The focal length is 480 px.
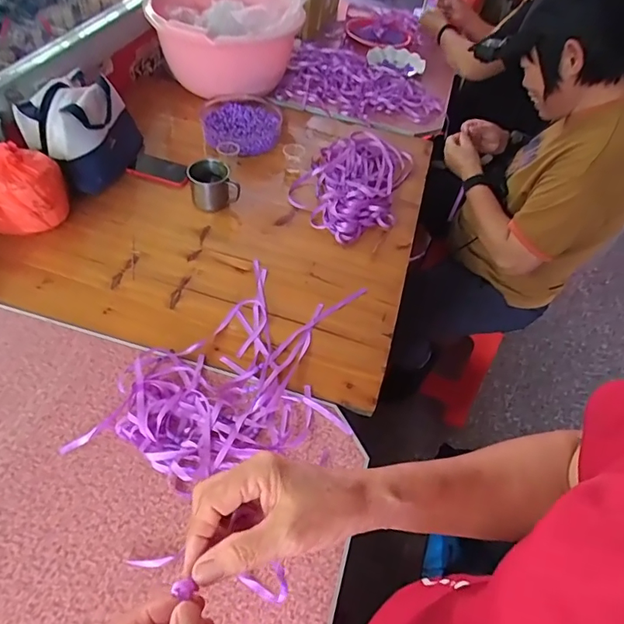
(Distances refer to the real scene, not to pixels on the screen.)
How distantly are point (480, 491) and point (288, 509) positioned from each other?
15.5cm

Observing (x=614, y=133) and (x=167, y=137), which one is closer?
(x=614, y=133)

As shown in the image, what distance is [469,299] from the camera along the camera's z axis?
1141 millimetres

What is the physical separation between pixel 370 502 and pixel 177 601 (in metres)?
0.135

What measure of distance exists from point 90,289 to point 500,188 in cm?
81.5

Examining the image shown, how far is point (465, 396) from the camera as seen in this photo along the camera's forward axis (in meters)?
1.454

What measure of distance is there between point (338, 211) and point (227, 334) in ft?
1.184

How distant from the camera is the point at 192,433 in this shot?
68.4 centimetres

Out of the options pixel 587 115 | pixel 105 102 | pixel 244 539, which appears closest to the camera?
pixel 244 539

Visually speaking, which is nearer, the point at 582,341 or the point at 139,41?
the point at 139,41

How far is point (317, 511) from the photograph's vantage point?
1.014 feet

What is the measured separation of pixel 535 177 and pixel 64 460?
920mm

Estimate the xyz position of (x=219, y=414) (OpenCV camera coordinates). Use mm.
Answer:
(-137, 152, 704)

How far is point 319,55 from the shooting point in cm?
146.4

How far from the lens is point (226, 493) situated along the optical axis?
31.5 cm

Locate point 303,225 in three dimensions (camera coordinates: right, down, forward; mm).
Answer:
(-19, -184, 1012)

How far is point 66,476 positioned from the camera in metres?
0.638

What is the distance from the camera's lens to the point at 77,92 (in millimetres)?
934

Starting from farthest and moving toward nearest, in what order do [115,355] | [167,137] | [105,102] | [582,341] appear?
[582,341], [167,137], [105,102], [115,355]

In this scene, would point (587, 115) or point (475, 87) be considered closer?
point (587, 115)

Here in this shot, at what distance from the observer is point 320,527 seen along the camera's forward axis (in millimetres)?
308

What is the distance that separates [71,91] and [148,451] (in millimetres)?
725

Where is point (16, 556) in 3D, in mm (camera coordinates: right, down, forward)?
(-356, 295, 574)
